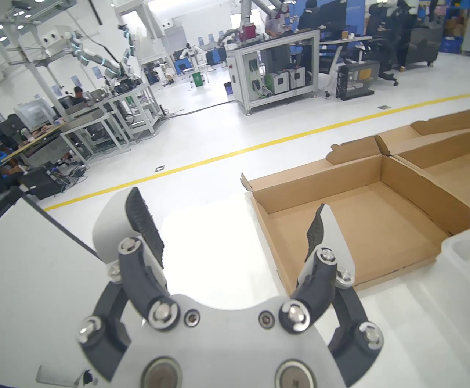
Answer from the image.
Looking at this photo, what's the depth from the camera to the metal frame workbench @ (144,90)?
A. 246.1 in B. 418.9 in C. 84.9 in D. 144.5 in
D. 144.5 in
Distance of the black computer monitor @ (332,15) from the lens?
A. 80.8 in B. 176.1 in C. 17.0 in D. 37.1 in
A. 80.8 in
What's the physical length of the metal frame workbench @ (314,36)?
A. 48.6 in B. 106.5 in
A. 48.6 in
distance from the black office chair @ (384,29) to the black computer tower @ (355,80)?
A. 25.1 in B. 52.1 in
B. 52.1 in
